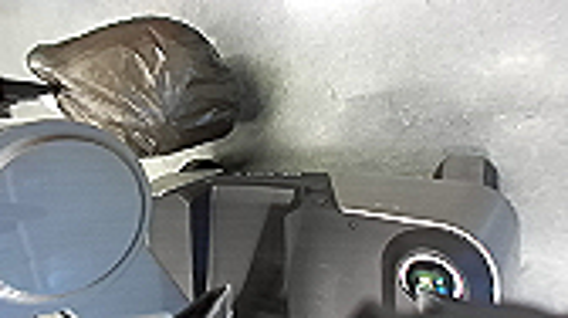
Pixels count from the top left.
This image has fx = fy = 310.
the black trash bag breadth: 0.294 m
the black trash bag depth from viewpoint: 0.504 m
